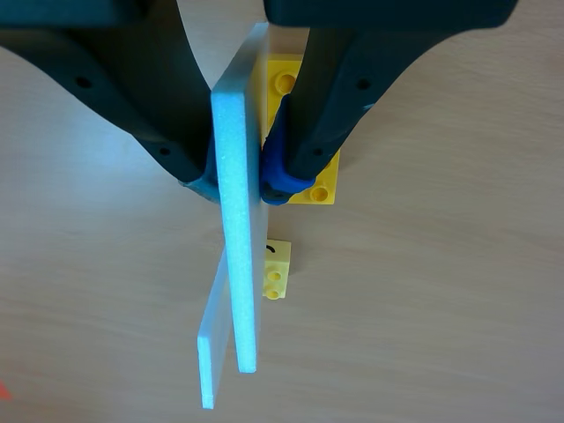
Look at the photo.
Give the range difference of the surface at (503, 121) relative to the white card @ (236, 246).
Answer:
2.7 inches.
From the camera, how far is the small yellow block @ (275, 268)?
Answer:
8.0 inches.
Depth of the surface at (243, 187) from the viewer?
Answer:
3.4 inches.
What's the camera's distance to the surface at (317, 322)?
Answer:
10.1 inches.
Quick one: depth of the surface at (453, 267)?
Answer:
8.5 inches.
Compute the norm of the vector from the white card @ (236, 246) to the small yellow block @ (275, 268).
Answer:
4.3 inches.
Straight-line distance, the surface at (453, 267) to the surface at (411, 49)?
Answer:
7.5 inches.
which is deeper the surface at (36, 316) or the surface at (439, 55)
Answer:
The surface at (36, 316).
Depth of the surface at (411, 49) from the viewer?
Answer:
2.4 inches.
